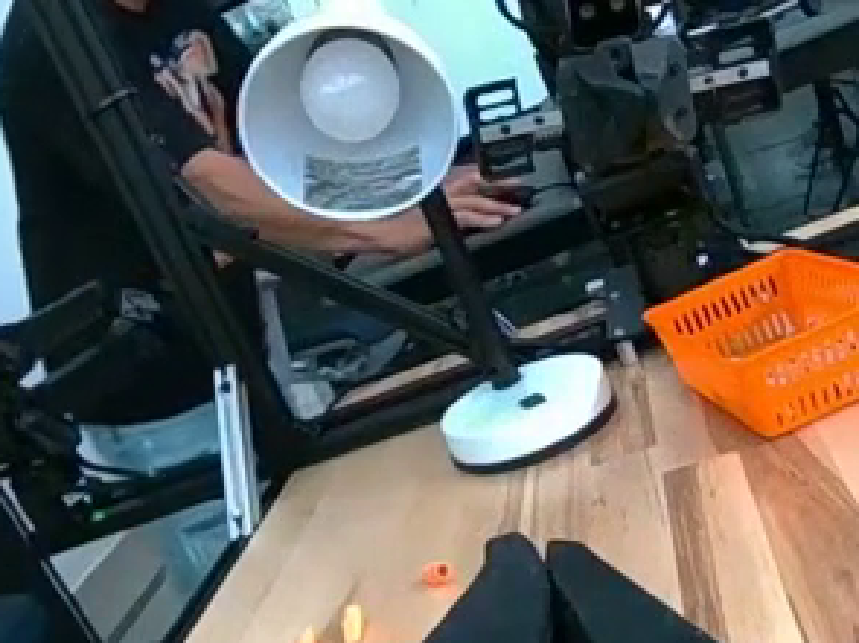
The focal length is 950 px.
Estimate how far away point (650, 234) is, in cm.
71.0
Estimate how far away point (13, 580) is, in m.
2.31
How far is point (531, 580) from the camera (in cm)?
9.1
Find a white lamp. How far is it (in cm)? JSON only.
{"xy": [345, 97], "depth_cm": 55.9}
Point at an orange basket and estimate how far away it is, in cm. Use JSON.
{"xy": [773, 315], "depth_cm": 63.9}
